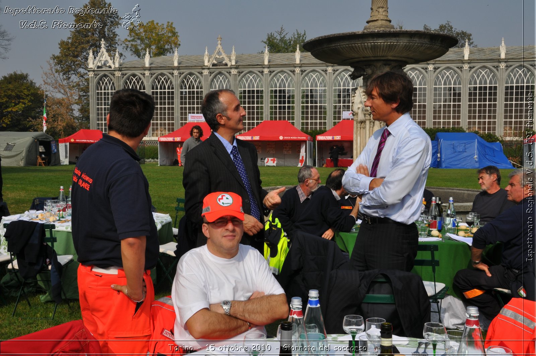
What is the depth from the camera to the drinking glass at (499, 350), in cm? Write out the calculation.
Opposite edges: (485, 350), (512, 351)
Actual size across the line of sight: about 12.1 cm
Size in the image = sqrt((512 - 485)^2 + (351 - 350)^2) = 27 px
Focal length: about 490 px
Distance = focal length * actual size / size in the image = 490 * 12.1 / 27 = 219.6 cm
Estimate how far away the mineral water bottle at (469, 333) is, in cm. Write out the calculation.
Opposite edges: (472, 306), (471, 354)
Actual size across the line of sight: about 21.5 cm
Size in the image = sqrt((472 - 471)^2 + (354 - 306)^2) = 48 px
Distance = focal length * actual size / size in the image = 490 * 21.5 / 48 = 219.5 cm
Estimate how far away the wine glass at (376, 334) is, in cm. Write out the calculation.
Opposite edges: (375, 317), (375, 354)
Actual size across the line of sight: about 19.0 cm
Size in the image = 354 - 317 = 37 px
Distance = focal length * actual size / size in the image = 490 * 19.0 / 37 = 251.6 cm
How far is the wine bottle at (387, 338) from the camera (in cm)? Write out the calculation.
Opposite edges: (386, 322), (386, 355)
Actual size across the line of sight: about 13.7 cm
Size in the image = 355 - 322 = 33 px
Distance = focal length * actual size / size in the image = 490 * 13.7 / 33 = 203.4 cm
